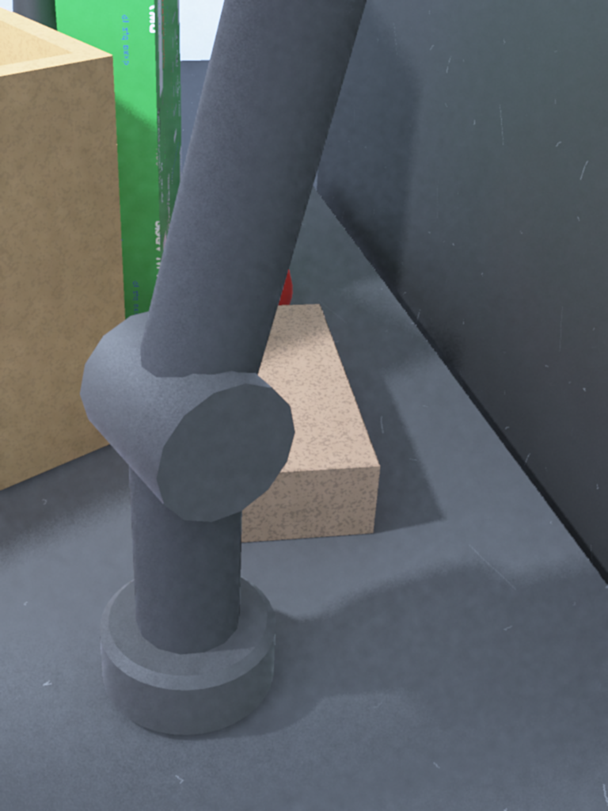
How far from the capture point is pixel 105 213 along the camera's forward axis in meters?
0.564

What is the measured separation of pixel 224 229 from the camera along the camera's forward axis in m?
0.370

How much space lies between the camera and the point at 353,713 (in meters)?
0.484

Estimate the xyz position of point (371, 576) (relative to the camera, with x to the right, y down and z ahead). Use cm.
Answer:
(3.4, 8.6, 55.8)

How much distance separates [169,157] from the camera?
0.751 m

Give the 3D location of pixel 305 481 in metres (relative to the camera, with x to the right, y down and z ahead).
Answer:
(0.001, 0.038, 0.559)

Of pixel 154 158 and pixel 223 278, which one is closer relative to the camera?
pixel 223 278

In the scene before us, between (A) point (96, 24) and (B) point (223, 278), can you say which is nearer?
(B) point (223, 278)

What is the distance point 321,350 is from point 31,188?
201 mm

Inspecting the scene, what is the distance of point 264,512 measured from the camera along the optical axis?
0.566m

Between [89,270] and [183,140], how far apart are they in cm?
251.3

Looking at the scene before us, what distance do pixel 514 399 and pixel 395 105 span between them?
0.876ft

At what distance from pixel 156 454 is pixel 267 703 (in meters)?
0.157

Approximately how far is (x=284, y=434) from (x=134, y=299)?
0.330 m

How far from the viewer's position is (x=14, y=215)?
52.8cm

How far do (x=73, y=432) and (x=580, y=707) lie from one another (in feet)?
0.998

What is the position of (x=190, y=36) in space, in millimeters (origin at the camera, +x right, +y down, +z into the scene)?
(-367, -1192, 3572)

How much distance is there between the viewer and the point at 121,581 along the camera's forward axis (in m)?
0.546

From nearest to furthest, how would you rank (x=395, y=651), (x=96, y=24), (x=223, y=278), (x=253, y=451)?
(x=223, y=278) < (x=253, y=451) < (x=395, y=651) < (x=96, y=24)

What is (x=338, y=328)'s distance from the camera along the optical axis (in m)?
0.771

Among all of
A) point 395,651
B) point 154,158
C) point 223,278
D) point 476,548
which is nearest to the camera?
point 223,278

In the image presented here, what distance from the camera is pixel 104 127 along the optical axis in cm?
54.1
